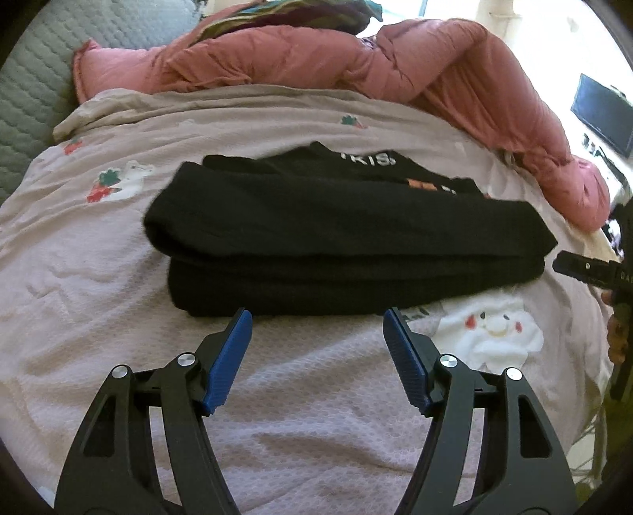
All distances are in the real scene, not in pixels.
straight-line distance pixel (194, 246) to pixel (186, 237) = 0.7 cm
range to pixel (186, 237) = 11.6 cm
depth margin pixel (457, 92) over pixel (360, 218) = 31.4 cm
real distance pixel (406, 357) to pixel (457, 92) = 72.0 cm
depth reading for pixel (263, 143) = 31.5 cm
measured depth of pixel (406, 357) = 8.3 cm
